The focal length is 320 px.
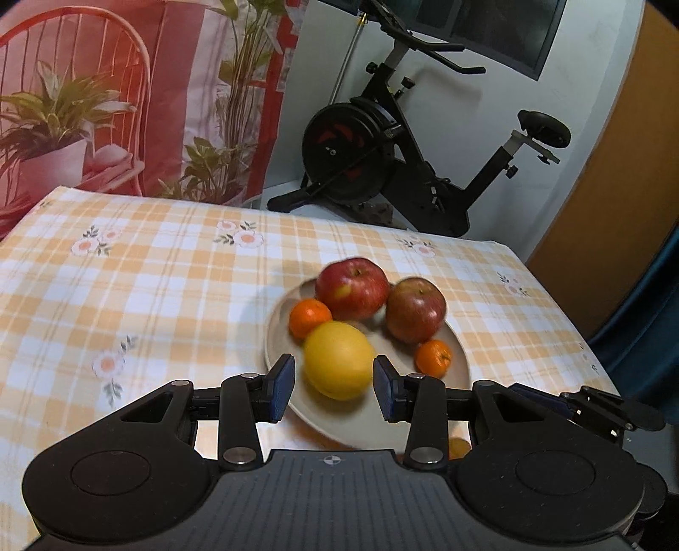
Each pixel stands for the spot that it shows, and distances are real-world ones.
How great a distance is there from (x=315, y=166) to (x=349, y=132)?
257 mm

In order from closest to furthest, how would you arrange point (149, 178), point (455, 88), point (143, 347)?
point (143, 347)
point (149, 178)
point (455, 88)

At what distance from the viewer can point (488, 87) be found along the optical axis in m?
1.04

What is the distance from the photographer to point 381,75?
105.3 cm

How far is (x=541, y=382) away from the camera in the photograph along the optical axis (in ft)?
1.07

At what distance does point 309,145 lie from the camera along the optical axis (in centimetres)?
138.3

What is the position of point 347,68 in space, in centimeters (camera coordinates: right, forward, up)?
(8.1, 134.7, 112.7)

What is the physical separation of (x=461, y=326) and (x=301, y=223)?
0.859 feet

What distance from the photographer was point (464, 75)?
42.21 inches

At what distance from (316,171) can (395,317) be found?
127.7 centimetres

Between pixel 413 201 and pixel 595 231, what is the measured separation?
74.0 centimetres

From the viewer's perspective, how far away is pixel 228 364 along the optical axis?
252 mm

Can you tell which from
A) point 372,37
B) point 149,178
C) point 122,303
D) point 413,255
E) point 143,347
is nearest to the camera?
point 143,347

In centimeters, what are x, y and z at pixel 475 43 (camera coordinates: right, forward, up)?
(67.9, 105.0, 115.8)

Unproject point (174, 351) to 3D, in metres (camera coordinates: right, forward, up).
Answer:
(-0.135, 0.244, -0.055)

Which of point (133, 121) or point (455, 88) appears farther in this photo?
point (455, 88)

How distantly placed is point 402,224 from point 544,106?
87.8cm

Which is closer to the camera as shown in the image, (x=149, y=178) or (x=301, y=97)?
(x=149, y=178)

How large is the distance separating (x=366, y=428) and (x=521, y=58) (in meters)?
1.59

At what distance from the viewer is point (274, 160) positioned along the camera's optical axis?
144.4 centimetres

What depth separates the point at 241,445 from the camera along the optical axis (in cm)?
6.4

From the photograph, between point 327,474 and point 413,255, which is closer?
point 327,474

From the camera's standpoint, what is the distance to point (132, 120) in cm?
46.6
